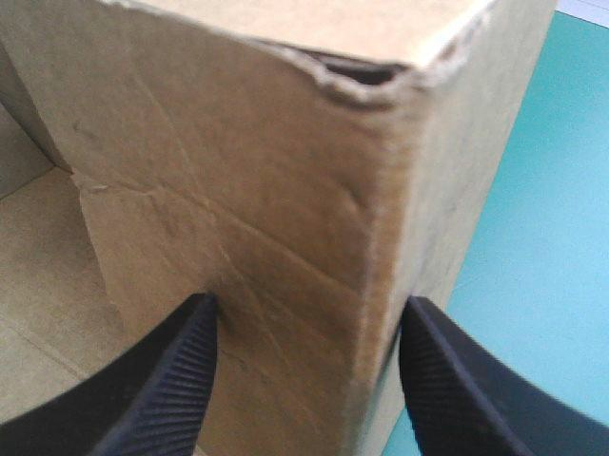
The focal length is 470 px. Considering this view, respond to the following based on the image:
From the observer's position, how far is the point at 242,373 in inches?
5.41

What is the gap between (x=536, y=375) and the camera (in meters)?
0.21

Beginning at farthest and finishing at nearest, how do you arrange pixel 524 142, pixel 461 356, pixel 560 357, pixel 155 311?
1. pixel 524 142
2. pixel 560 357
3. pixel 155 311
4. pixel 461 356

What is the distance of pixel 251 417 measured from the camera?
0.495ft

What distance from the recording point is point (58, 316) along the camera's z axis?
25.9 cm

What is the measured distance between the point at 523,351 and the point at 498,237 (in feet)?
0.21

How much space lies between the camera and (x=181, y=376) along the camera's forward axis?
0.303 ft

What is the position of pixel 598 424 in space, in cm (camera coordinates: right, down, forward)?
(4.3, 3.2, 6.9)

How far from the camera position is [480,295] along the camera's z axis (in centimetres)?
23.8

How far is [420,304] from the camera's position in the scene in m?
0.11

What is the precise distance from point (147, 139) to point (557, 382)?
0.668ft

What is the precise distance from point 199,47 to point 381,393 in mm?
98

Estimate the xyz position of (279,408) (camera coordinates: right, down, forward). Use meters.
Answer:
(-0.007, 0.057, 0.133)

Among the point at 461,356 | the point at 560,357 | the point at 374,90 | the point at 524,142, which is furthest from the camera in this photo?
the point at 524,142

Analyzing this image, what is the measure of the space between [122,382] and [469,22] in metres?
0.08

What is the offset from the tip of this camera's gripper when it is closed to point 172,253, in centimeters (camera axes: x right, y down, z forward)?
(-3.6, -2.0, 0.3)

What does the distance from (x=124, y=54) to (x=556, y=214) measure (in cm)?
25.0

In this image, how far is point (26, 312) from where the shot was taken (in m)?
0.26

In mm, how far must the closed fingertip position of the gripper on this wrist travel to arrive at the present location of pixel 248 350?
18

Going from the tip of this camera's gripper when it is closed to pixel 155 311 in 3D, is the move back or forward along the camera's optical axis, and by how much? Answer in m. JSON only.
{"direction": "forward", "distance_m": 0.038}

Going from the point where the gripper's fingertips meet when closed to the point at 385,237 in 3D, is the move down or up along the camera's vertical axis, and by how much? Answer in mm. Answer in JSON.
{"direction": "up", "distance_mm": 27}

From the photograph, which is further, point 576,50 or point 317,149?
point 576,50

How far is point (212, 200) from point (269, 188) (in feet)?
0.06

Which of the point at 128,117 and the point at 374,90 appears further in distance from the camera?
the point at 128,117

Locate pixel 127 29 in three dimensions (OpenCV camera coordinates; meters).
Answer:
(-0.032, -0.032, 0.087)

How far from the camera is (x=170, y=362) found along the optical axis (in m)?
0.09
